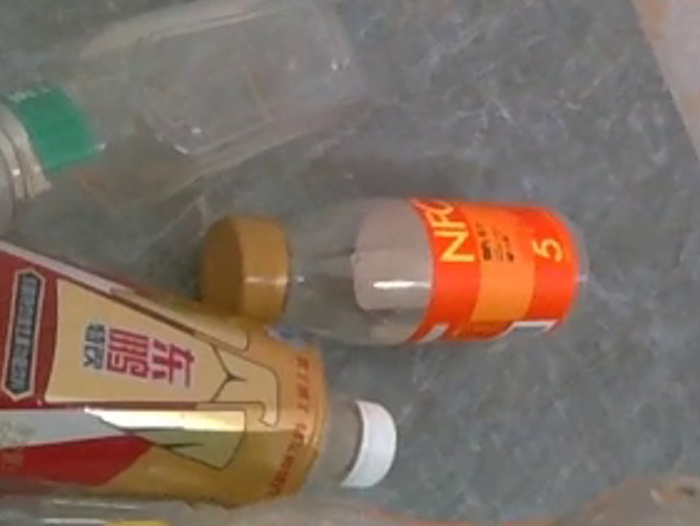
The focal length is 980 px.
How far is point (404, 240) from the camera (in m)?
0.37
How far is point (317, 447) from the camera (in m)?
0.31
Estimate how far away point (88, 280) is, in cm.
27.4
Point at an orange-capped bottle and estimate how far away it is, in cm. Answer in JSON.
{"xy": [377, 270], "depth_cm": 36.5}
